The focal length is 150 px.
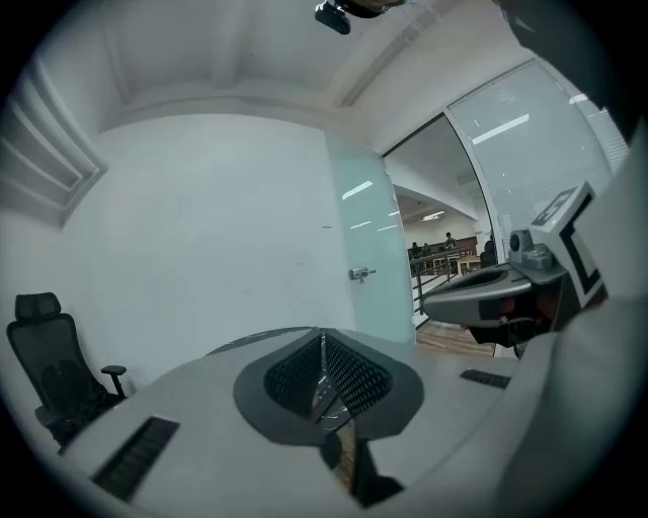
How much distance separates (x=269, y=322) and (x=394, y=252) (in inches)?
53.56

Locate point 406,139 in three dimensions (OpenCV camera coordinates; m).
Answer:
(0.956, -1.357, 1.367)

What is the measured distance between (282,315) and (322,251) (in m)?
0.563

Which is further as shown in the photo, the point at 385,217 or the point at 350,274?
the point at 385,217

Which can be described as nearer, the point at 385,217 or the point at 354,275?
the point at 354,275

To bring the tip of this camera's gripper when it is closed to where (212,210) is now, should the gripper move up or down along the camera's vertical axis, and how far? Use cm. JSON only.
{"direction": "up", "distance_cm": 36.3}

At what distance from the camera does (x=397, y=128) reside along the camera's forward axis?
1415 millimetres

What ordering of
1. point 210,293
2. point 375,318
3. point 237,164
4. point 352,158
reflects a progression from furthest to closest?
point 352,158 > point 375,318 > point 237,164 > point 210,293

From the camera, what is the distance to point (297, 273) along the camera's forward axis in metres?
1.091

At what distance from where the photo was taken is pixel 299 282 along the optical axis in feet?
3.568

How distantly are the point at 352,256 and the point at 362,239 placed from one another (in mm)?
210

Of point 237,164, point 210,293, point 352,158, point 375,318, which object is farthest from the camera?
point 352,158

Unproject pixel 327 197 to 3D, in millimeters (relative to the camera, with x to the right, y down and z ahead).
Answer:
(39, -526, 1302)

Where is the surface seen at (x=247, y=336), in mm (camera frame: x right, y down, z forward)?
(-493, 520, 873)

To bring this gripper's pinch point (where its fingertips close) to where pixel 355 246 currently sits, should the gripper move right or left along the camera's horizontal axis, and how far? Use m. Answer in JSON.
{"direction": "right", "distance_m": 0.281}

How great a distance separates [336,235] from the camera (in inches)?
50.65

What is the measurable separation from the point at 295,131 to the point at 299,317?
5.538 feet

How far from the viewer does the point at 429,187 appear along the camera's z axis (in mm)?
2459

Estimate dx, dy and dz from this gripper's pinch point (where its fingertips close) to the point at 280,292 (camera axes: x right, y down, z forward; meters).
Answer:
(-0.299, 0.195, 0.907)

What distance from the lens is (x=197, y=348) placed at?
71.2cm

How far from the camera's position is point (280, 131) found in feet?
3.840

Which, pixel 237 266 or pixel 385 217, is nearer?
pixel 237 266

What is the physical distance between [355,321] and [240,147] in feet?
5.727

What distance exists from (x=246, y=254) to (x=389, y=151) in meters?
1.985

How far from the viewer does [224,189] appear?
91.8 centimetres

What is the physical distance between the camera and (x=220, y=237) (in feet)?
2.899

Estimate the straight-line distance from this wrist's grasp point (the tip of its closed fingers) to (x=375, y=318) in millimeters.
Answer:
1366
